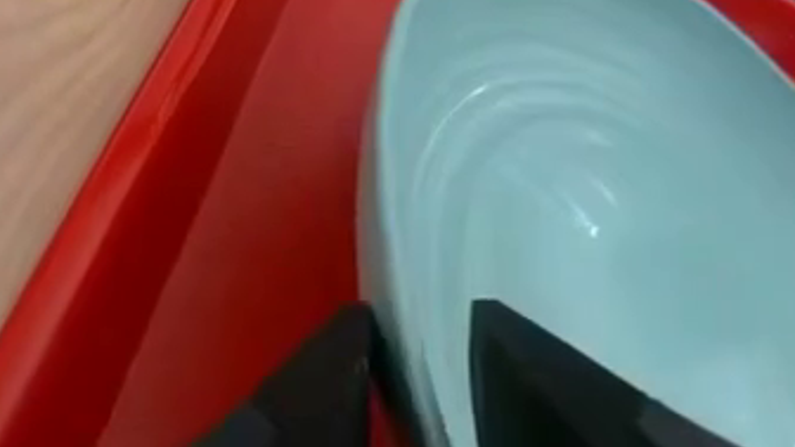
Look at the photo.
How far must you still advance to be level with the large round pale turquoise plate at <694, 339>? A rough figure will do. 6 cm
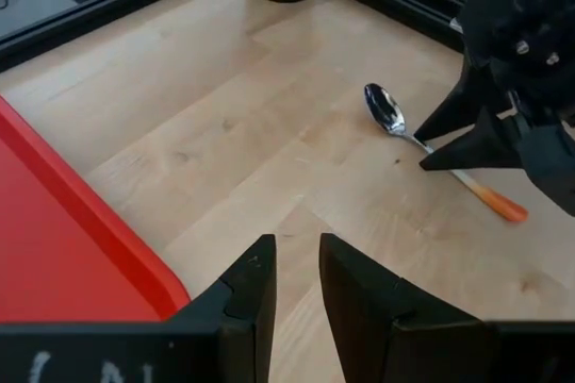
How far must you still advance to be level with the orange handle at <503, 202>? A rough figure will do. 17 cm
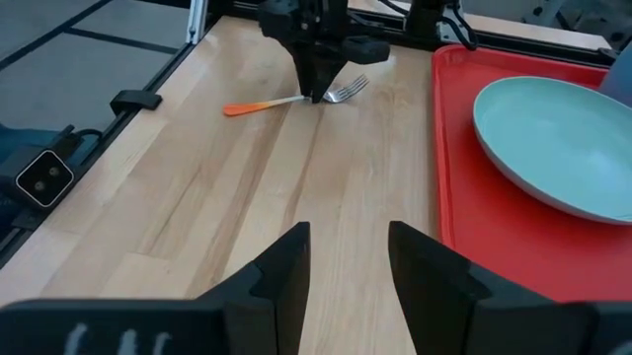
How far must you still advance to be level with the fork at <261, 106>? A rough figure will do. 34 cm
